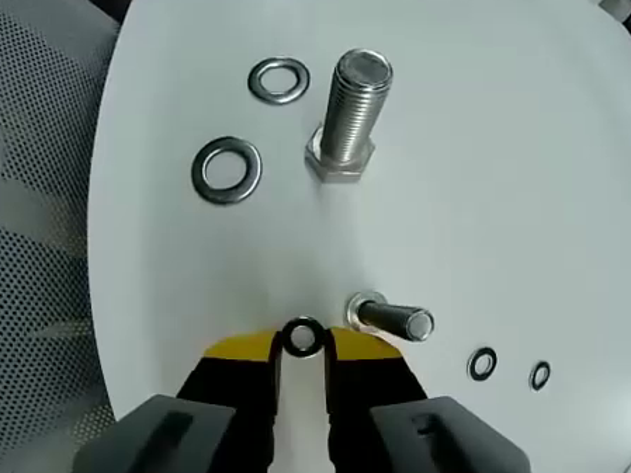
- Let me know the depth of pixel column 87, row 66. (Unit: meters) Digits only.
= 0.15
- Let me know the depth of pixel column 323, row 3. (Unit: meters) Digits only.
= 0.17
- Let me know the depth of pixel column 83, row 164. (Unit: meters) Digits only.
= 0.16
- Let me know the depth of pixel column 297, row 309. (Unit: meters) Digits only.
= 0.13
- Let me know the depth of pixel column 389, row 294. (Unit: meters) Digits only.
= 0.14
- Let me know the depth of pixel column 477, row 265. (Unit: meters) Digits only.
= 0.14
